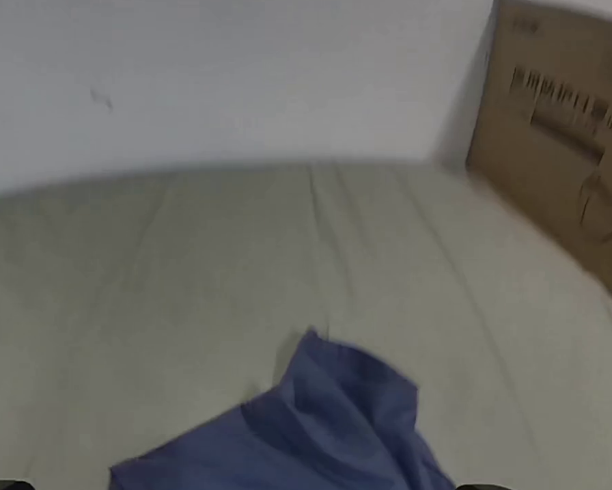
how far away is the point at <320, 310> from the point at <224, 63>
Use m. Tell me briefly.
Approximately 0.586 m.

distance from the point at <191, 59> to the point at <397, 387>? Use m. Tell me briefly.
About 0.723 m, straight-line.

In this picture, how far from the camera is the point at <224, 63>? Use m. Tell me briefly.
Close to 0.763 m.

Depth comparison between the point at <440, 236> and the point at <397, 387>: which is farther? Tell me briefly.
The point at <440, 236> is the farther one.

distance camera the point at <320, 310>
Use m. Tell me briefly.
I'd say 0.458 m.

